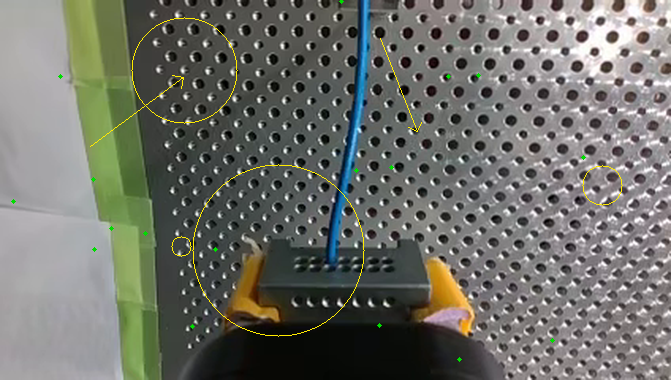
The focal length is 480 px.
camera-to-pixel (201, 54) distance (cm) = 36.7
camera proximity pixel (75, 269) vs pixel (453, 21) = pixel (453, 21)
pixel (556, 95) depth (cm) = 34.7
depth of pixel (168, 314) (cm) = 45.8
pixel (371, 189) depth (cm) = 39.6
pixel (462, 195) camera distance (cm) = 38.2
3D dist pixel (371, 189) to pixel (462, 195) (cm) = 7.4
